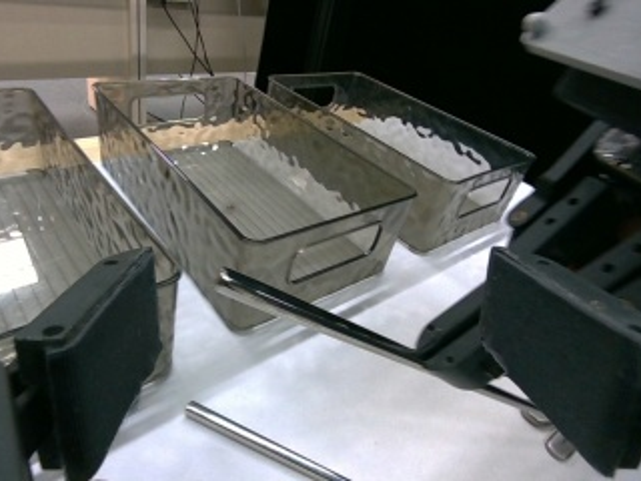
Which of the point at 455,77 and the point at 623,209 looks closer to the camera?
the point at 623,209

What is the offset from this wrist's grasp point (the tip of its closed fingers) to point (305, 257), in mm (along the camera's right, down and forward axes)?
(-14, 6, 242)

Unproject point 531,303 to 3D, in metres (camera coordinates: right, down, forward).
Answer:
(0.039, 0.012, 0.084)

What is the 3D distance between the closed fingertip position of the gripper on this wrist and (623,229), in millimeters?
119

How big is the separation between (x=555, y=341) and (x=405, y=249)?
32.9 cm

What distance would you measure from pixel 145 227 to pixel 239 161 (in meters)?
0.26

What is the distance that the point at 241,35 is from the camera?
5.662ft

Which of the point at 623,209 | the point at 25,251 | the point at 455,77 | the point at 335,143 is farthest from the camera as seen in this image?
the point at 455,77

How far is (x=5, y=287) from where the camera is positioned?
0.854 ft

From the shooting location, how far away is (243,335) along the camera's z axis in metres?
0.28

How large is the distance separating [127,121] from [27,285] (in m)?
0.14

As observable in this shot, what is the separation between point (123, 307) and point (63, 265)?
25.6 cm

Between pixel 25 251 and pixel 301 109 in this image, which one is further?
pixel 301 109

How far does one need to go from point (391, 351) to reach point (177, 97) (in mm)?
365

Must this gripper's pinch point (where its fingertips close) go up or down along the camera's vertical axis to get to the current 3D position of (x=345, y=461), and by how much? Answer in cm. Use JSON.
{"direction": "down", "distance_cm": 10.8}

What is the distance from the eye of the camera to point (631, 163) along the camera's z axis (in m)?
0.15

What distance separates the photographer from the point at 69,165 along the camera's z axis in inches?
11.79

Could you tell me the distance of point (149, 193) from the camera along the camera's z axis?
33.0 centimetres

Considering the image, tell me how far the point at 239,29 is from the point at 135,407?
69.52 inches

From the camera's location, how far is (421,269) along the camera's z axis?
0.39 m

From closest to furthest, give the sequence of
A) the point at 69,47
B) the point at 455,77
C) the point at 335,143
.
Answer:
the point at 335,143, the point at 455,77, the point at 69,47

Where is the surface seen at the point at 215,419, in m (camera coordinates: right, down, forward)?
(-0.056, 0.095, 0.225)

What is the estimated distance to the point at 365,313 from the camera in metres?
0.32

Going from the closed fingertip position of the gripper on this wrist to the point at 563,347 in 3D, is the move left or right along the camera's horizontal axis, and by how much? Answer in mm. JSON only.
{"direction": "right", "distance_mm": 41}

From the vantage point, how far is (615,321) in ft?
0.23

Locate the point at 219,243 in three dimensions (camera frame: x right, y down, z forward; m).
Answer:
(-0.061, 0.002, 0.258)

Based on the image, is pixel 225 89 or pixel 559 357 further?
pixel 225 89
